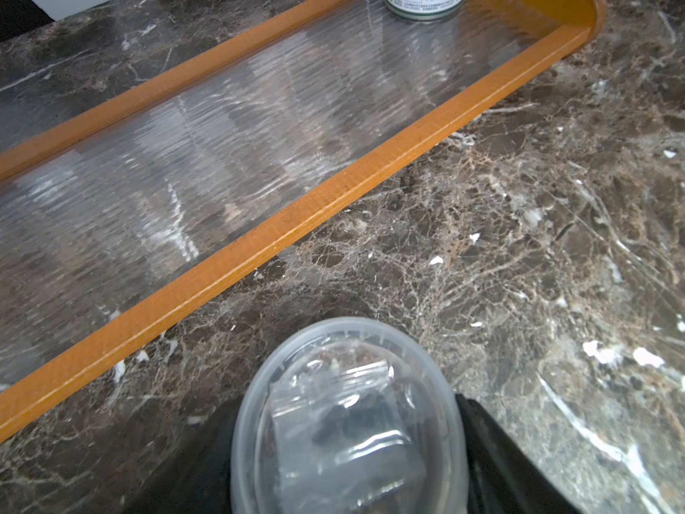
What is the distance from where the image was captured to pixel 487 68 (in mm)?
231

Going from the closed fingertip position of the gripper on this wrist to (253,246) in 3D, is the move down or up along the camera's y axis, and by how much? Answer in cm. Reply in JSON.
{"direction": "up", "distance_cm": 5.4}

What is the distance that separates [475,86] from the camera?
7.72 inches

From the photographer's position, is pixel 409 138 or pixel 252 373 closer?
pixel 252 373

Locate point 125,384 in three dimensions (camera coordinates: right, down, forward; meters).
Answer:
(-0.120, 0.066, 0.166)

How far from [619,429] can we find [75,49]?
0.523 metres

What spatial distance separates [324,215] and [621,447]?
179mm

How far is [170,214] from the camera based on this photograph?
20.7cm

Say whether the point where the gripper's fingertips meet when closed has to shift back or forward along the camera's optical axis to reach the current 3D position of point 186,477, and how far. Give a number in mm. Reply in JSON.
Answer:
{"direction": "back", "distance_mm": 30}

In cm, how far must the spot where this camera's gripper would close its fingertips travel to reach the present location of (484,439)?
4.0

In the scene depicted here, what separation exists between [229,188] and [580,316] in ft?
0.763

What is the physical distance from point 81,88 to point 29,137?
0.200 feet

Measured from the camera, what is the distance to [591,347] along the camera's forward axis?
0.146 m

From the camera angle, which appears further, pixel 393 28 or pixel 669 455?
pixel 393 28

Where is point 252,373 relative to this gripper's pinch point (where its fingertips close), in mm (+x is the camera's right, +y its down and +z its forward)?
(-53, 11, 64)

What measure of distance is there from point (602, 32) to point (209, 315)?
37.7cm

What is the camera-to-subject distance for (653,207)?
0.560 feet

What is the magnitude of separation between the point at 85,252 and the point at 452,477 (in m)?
0.246

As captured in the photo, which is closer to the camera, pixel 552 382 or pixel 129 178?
pixel 552 382

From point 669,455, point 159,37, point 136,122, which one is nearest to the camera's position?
point 669,455

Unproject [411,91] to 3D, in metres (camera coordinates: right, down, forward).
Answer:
(0.056, -0.126, 0.230)

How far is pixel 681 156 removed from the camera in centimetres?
18.2

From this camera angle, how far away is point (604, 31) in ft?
0.772

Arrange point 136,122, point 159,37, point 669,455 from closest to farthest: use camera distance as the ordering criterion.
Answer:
point 669,455, point 136,122, point 159,37

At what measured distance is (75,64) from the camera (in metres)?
0.295

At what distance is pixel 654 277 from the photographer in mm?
156

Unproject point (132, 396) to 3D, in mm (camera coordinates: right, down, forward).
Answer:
(-114, 71, 163)
